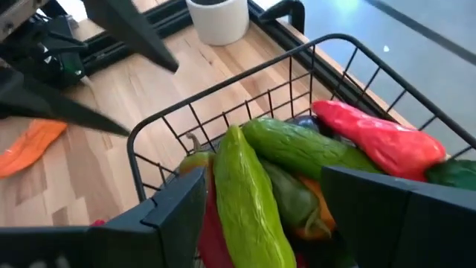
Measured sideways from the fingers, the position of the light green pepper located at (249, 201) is 0.6 cm left.
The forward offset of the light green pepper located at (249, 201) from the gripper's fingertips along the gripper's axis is 5.0 cm.
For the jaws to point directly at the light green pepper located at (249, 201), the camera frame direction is down.
